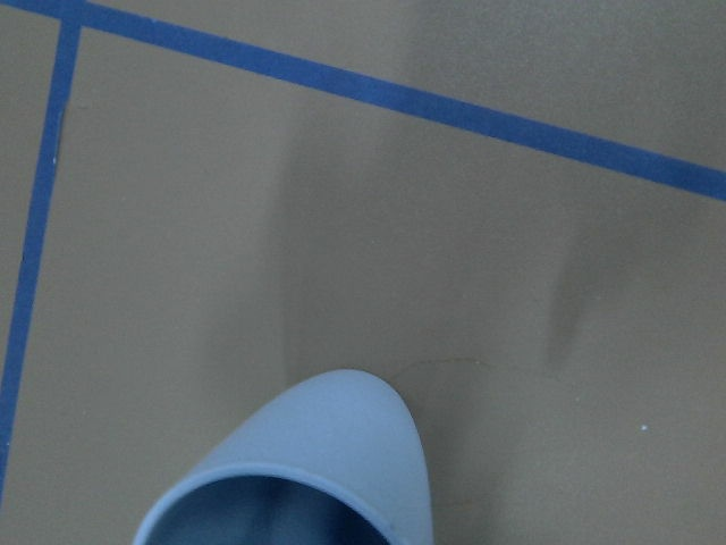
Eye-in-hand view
In the actual world, the spot at [618, 151] is how far from the spot at [233, 212] (cm)?
15.8
What's the 3D distance the spot at [275, 388] to the spot at [241, 386] (cm)?
1.6
Estimate the distance between the camera and the spot at [72, 527]. Measure in cm.
26.7
Please report the distance between the lens and the spot at [241, 386]. Measure in cm.
24.0
What's the depth of the spot at [275, 388] in this frame (cm)?
23.7
Can you tell how far the spot at [618, 151] is from the camera (cm)?
19.9
